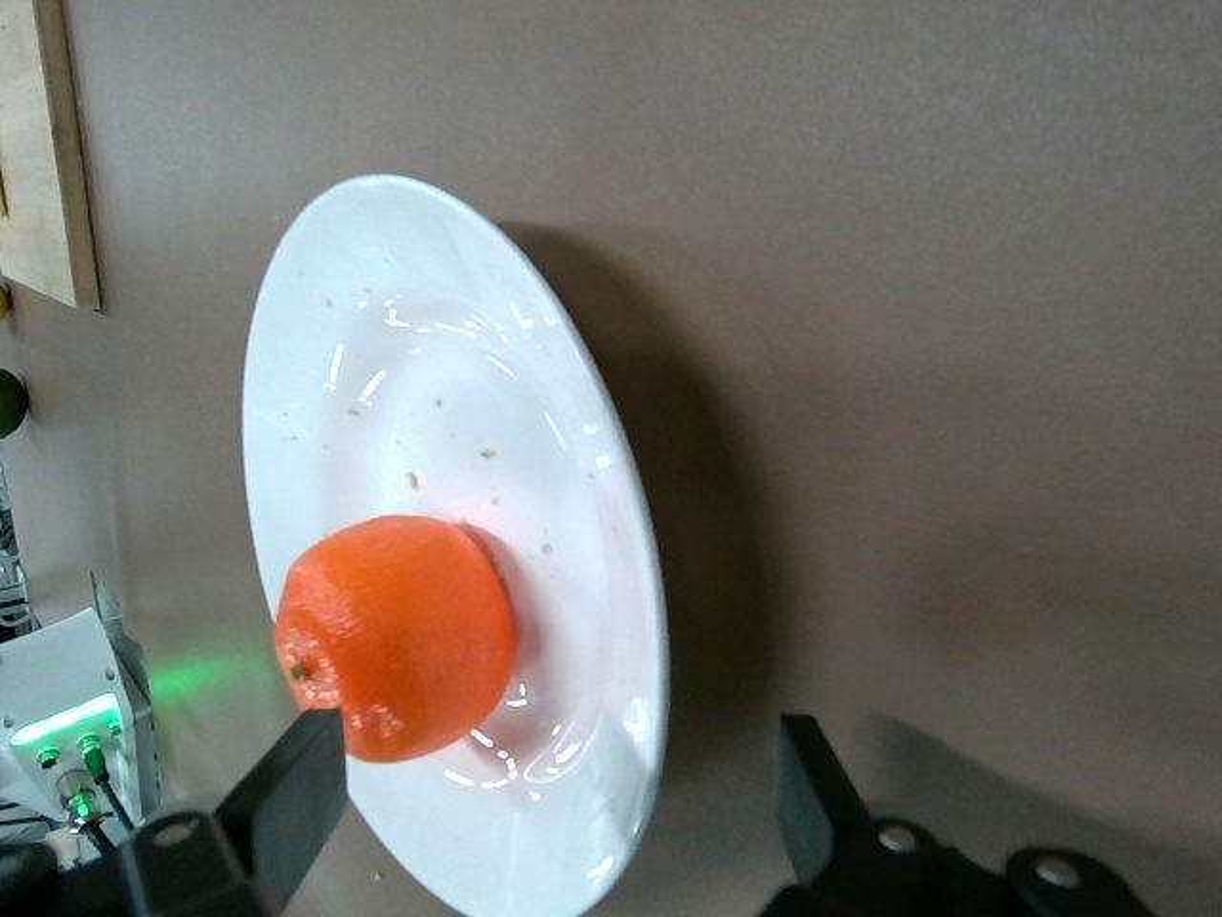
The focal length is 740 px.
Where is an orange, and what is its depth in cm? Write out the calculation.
Pixel: (396, 616)
Edges: (350, 528), (444, 744)
Apparent size = √((444 − 350)² + (744 − 528)²) = 236 px
True size ≈ 7.2 cm
Depth = focal length × true size / apparent size = 740 × 7.2 / 236 = 22.6 cm
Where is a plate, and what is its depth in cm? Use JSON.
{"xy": [422, 377], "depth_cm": 25.0}
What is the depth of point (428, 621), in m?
0.213
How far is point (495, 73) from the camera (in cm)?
21.5
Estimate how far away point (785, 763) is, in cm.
13.9
